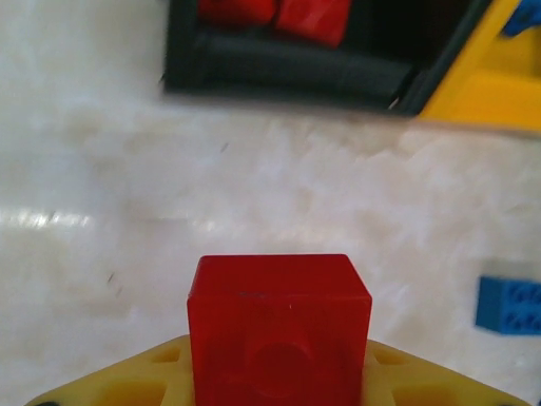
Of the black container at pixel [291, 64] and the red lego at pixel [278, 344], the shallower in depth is the red lego.
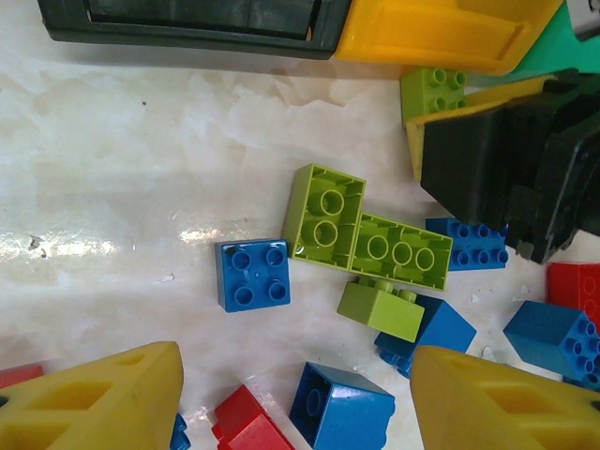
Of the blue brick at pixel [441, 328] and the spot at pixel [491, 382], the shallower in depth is the spot at pixel [491, 382].
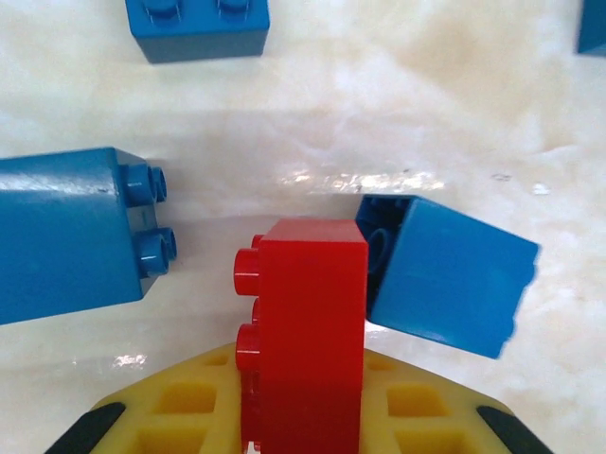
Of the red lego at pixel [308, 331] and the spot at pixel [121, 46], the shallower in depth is the red lego at pixel [308, 331].
